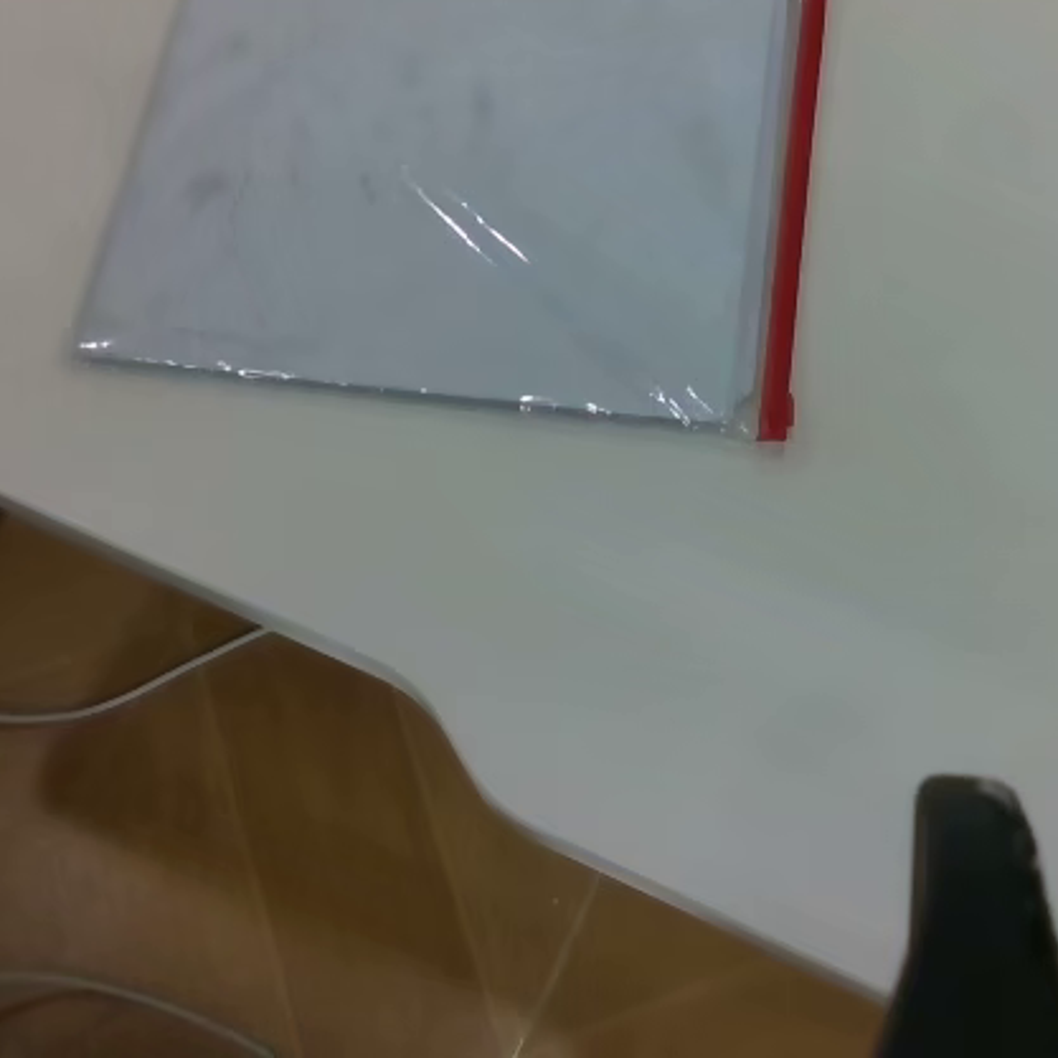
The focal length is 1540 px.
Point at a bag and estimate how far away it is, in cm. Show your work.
Pixel: (493, 120)
Endpoints: (153, 88), (808, 142)
Apparent size = sqrt((808 - 153)^2 + (142 - 88)^2) = 657 px
Physical size: about 23.3 cm
Distance from the camera = focal length * physical size / apparent size = 1540 * 23.3 / 657 = 54.6 cm
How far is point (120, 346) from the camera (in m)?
0.51
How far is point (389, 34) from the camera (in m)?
0.56
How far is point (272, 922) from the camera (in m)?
1.13
